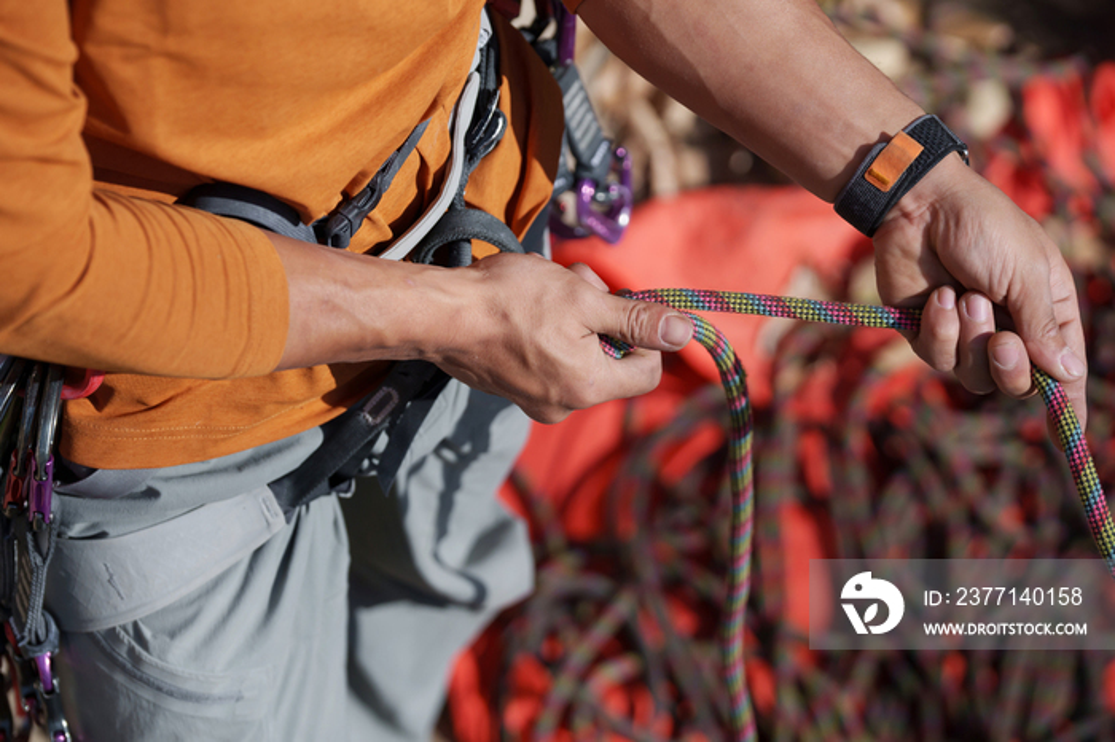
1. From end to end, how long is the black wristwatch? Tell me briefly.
Maybe 7.3 cm.
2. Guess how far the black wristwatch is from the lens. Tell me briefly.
52.5 cm from the camera.
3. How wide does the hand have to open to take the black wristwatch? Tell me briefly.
Roughly 2.9 cm.
